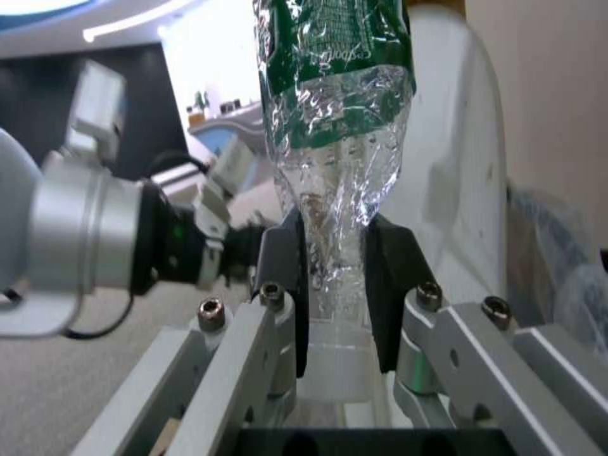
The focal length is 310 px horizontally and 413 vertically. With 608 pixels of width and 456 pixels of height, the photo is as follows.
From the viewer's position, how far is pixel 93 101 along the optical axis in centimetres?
19.5

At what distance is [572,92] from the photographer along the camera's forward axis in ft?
2.320

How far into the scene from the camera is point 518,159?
2.701ft

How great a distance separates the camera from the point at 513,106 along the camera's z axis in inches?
31.39

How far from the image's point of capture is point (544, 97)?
74.7 centimetres

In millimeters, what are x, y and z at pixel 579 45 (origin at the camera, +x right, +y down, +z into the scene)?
(611, -303, 678)

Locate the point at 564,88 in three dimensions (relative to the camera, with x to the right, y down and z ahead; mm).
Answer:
(611, -244, 715)

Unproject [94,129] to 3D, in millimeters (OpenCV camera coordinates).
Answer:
(-134, -47, 194)

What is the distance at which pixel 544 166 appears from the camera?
78.5cm

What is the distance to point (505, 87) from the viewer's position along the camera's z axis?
0.799m

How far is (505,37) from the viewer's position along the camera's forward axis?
0.772 m

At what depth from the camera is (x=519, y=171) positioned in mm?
828
